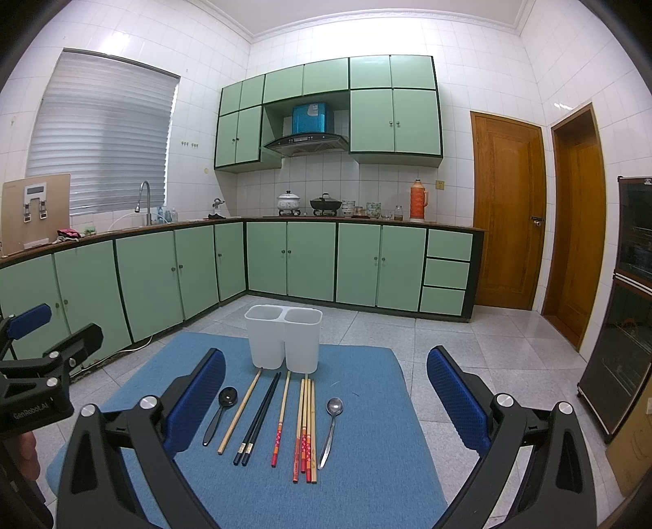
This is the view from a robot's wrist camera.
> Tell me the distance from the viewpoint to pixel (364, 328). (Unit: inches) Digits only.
72.4
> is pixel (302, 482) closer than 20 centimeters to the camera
no
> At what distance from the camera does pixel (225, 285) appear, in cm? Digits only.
218.9
